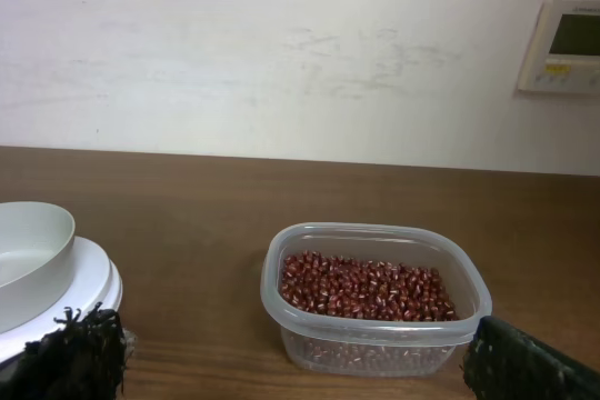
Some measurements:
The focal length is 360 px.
> The bowl near (x=9, y=237): how far in front of the fingers, along the direction the hand points?
Around 19.0 centimetres
> How far is the bowl near (x=9, y=237) displaced sideways from the gripper fingers?
25.0 centimetres to the left
